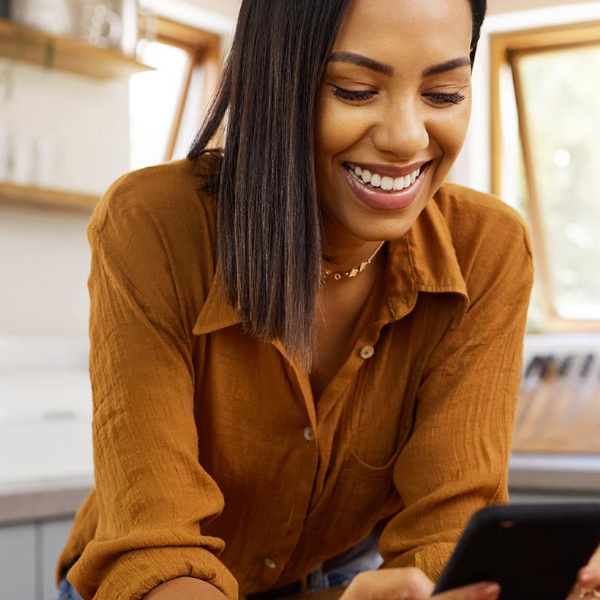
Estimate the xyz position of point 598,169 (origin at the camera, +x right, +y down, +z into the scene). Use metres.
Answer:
(1.02, -0.44, 3.88)

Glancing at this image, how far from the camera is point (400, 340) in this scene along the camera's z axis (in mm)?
1263

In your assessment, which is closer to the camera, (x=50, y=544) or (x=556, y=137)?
(x=50, y=544)

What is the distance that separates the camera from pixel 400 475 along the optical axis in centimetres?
120

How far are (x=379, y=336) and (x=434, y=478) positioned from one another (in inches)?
6.9

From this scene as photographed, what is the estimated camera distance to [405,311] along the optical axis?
4.05ft

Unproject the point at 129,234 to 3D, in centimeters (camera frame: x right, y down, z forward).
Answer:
(-17, -7, 115)

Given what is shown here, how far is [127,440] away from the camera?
1.05 m

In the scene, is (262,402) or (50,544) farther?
(50,544)

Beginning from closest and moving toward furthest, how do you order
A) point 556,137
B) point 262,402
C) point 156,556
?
point 156,556 → point 262,402 → point 556,137

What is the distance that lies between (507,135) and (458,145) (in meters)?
3.02

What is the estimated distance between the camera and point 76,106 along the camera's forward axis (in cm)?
338

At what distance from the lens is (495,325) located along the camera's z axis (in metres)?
1.25

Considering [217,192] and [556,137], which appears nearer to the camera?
[217,192]

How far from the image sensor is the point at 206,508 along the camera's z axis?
105cm

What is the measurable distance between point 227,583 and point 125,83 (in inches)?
107

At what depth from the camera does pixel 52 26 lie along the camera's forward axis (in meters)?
3.10

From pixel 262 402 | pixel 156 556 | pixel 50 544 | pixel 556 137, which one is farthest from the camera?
pixel 556 137

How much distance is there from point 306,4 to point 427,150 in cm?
19

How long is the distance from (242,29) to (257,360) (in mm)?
339

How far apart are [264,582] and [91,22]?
229 centimetres

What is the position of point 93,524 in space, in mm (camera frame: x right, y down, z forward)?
(-237, 259, 1330)

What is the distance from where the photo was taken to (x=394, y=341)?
1260 mm
